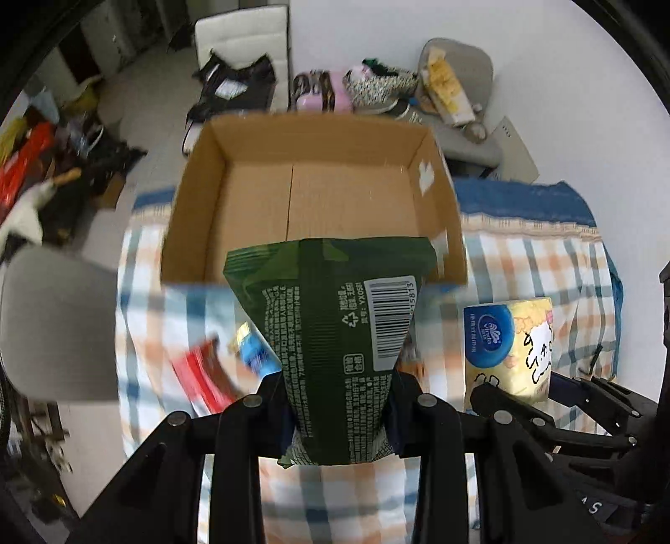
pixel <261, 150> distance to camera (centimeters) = 35.3
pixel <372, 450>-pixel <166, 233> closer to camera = pixel <372, 450>
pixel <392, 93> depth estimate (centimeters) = 74.6
